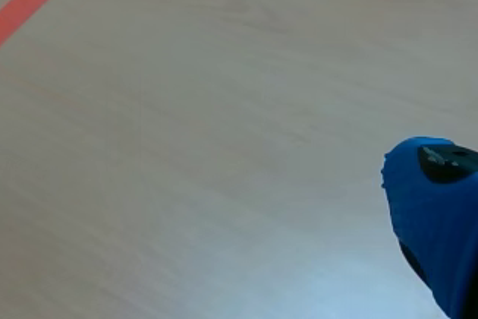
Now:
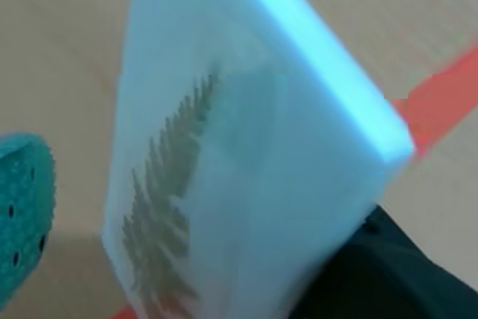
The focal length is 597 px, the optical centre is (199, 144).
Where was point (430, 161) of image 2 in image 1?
[52, 2]
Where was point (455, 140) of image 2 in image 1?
out of view
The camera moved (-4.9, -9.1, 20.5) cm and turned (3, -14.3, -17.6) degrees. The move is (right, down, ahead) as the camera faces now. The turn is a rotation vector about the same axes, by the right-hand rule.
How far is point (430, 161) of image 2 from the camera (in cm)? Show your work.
Match in image 1: (52, 2)
Lens distortion: small
With the camera's turn undone = (52, 2) rotated by (-3, 14.3, 17.6) degrees = (246, 23)
Parallax in x = 246 − 430 = -184 px
Pixels from centre = 246 − 199 = 47 px
Depth = (focal length × move right − pixels from centre × move ahead) / parallax = (597 × (-4.9) − 47 × 20.5) / (-184) = (-2925.3 − 963.5) / (-184) = -3888.8 / (-184) = 21.1 cm
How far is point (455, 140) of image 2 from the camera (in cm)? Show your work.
Match in image 1: out of view, so can't triangulate
Estimated depth ≈ 21.7 cm
